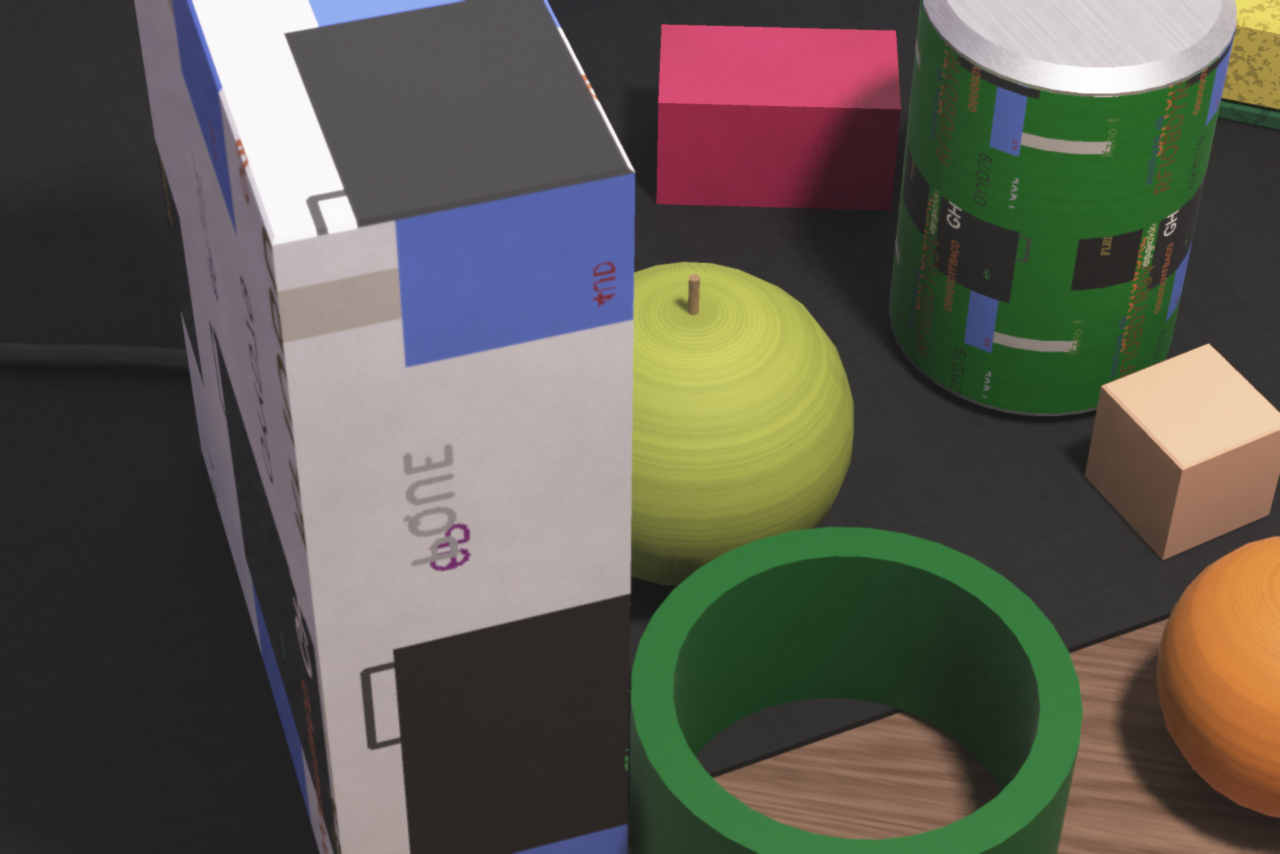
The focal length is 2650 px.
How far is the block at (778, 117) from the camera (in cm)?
72.9
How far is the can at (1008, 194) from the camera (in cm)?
64.9
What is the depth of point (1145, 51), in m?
0.60
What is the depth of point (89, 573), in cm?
63.4
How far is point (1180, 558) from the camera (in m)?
0.64
